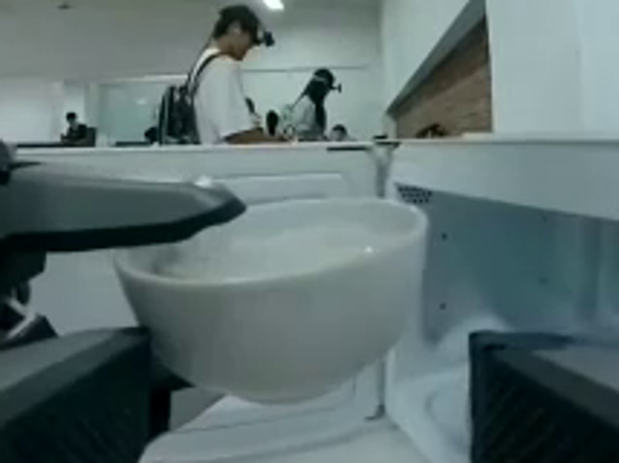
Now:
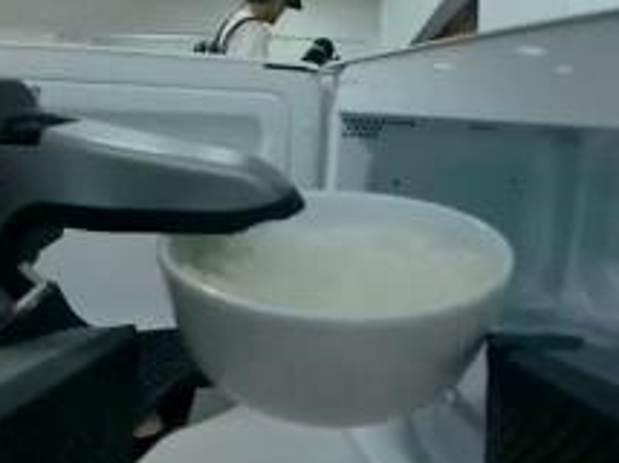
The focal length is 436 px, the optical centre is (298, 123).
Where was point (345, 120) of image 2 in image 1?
[400, 190]
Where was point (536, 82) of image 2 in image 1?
[578, 183]
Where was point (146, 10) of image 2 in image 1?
[151, 53]
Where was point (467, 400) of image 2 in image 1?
hidden
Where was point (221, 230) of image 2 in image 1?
moved
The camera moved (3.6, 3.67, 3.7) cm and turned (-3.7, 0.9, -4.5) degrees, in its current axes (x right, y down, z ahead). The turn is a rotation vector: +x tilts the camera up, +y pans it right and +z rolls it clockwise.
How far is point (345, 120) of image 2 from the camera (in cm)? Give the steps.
In image 1: (400, 190)
Lens distortion: small
With the camera's turn undone = (400, 190) rotated by (3.7, -0.9, 4.5) degrees = (388, 169)
Parallax in y = 169 - 120 = 49 px
Pixels from centre = 169 - 123 = 46 px
Depth = (focal length * move down - pixels from centre * move ahead) / parallax = (436 * 3.67 - 46 * 3.7) / 49 = (1600.12 - 170.2) / 49 = 1429.92 / 49 = 29.2 cm
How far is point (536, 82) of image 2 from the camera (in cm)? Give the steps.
In image 1: (578, 183)
Lens distortion: too large to triangulate
Depth: about 13.0 cm
